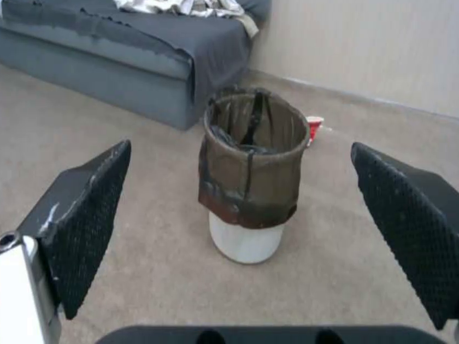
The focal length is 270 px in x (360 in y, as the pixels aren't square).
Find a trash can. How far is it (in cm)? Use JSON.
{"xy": [257, 135], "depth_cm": 73.3}
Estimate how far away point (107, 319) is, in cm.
52.0
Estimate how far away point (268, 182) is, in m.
0.533
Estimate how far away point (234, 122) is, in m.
0.712
